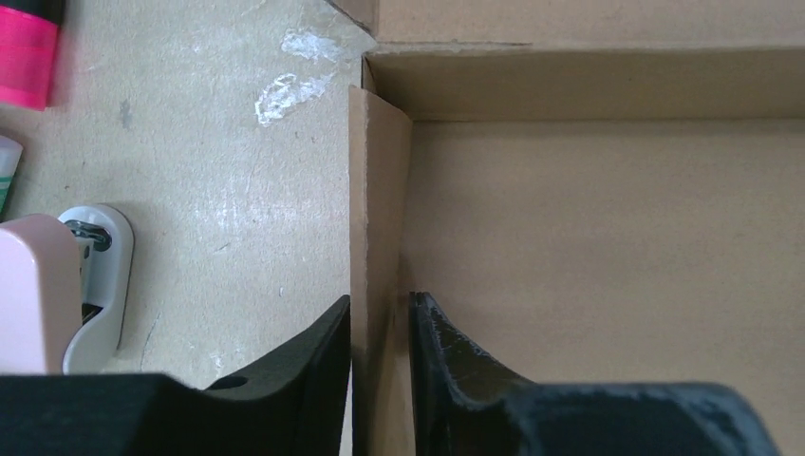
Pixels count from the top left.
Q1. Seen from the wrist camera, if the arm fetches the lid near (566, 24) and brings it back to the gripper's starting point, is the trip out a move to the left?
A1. No

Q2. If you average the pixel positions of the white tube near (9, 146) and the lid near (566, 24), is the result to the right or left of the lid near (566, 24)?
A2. Left

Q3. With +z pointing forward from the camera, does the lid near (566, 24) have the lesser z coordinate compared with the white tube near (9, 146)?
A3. Yes

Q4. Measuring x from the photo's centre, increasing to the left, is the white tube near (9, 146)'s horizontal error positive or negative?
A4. Positive

